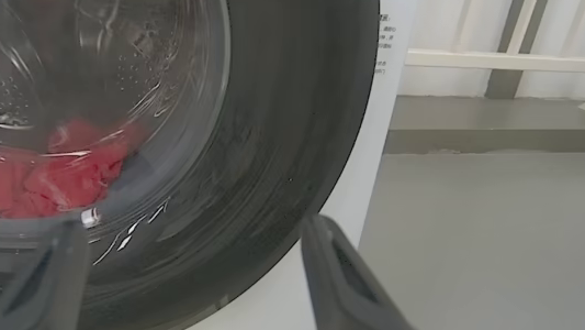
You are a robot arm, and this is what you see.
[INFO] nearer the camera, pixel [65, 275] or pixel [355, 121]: pixel [65, 275]
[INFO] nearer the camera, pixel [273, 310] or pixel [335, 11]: pixel [335, 11]
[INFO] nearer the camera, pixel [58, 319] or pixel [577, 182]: pixel [58, 319]
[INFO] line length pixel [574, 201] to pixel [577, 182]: 13.8 cm
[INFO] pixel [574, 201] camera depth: 139.9 cm
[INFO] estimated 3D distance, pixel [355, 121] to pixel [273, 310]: 22.9 cm
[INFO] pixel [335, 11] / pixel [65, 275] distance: 30.0 cm
